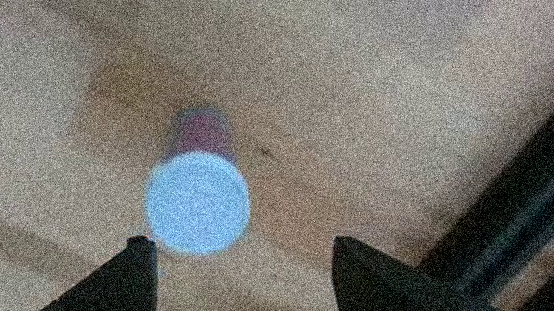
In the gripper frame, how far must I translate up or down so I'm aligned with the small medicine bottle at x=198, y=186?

1.1cm up

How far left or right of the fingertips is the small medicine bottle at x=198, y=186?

1.4cm left

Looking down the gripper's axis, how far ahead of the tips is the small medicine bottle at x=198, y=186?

roughly 1.8cm

